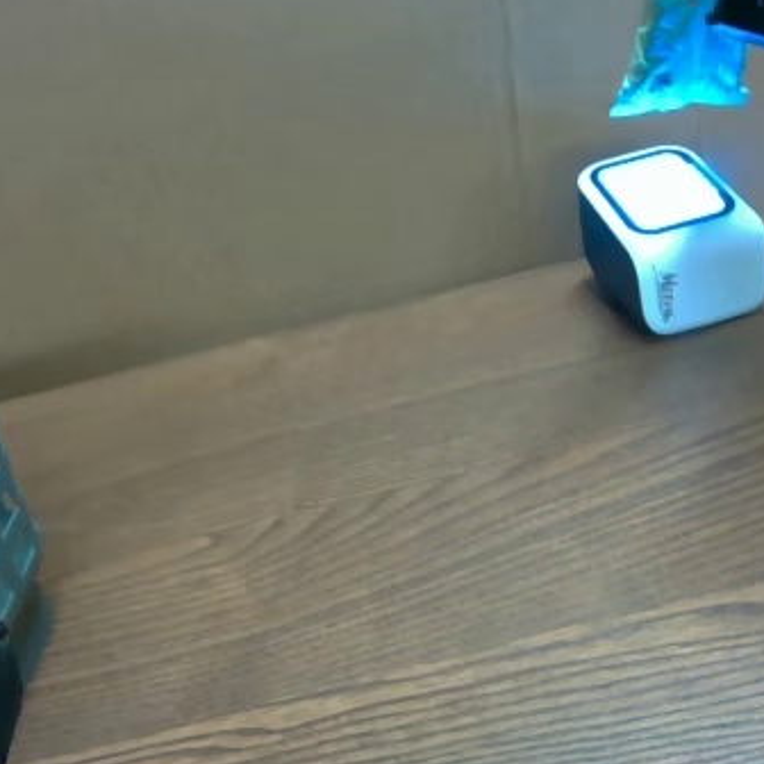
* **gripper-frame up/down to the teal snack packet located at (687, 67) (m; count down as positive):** -0.060
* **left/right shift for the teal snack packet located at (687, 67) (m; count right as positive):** +0.158
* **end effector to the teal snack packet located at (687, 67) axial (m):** 0.365
